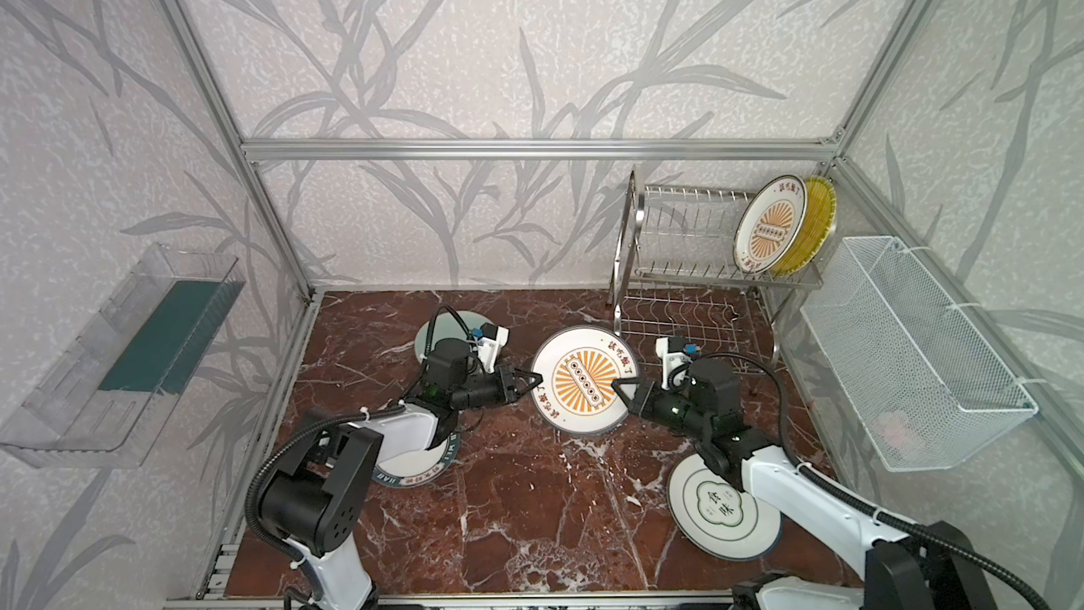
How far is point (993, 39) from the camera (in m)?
0.684
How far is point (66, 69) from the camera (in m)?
0.613
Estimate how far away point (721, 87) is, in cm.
90.4
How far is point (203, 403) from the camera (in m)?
0.888
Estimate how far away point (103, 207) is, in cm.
67.2
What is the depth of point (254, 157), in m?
0.965
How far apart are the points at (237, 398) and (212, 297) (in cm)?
36.1
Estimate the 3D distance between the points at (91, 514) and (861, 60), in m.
1.425
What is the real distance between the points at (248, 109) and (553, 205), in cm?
64.1
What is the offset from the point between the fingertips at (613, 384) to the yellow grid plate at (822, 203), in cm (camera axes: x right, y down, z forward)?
34.2, -31.0, -4.7
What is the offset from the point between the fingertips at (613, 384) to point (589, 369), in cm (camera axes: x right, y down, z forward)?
-4.1, -2.5, 1.5
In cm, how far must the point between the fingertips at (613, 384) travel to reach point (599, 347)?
7.2
